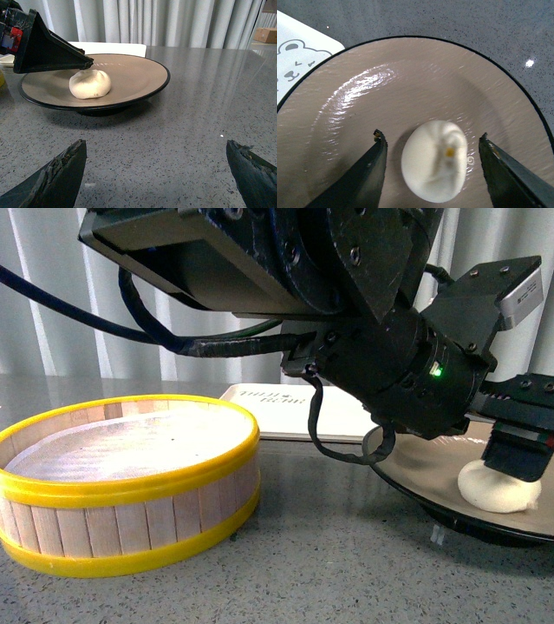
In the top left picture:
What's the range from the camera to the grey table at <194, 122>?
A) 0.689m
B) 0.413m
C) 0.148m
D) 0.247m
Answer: D)
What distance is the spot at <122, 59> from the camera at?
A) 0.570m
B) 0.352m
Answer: B)
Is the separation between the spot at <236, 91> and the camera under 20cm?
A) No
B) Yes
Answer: A)
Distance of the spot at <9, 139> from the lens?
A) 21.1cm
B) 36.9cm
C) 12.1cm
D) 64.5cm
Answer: A)
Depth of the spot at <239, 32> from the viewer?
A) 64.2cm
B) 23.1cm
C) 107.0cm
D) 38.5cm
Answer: A)
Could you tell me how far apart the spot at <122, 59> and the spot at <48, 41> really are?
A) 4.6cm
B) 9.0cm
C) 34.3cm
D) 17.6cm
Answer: D)
